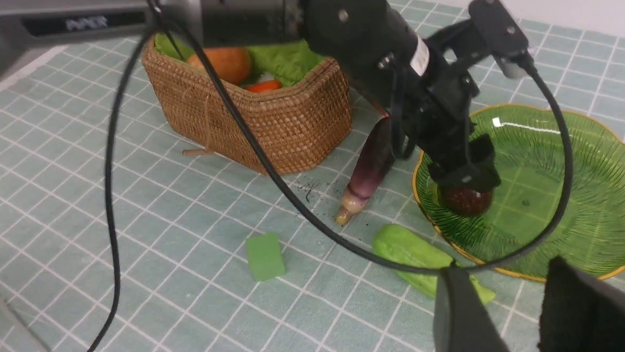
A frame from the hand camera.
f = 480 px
How much distance separates the camera from the surface at (155, 163)?
1. 0.671 meters
2. 0.448 meters
1
From the camera's point of view, which is nearer: the surface at (75, 31) or the surface at (459, 301)?
1. the surface at (459, 301)
2. the surface at (75, 31)
1
How far are the surface at (75, 31) and the surface at (43, 261) from each other?
1. 0.386 meters
2. 0.236 meters
1
What distance separates the surface at (606, 151) from the camera?
1. 0.544 meters
2. 0.883 meters
3. 1.431 meters
1
Where along the depth axis is the surface at (41, 303), counting from the camera?
1. 0.183 meters
2. 0.539 meters
3. 0.314 meters
2
What's the length of the vector from the surface at (64, 348) to the surface at (155, 163)?
1. 0.471 meters
2. 0.263 meters
2
